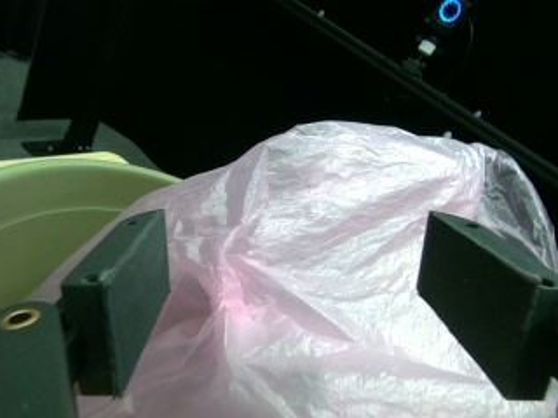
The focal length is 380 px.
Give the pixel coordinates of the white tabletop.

No white tabletop visible

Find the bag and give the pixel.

(328, 262)

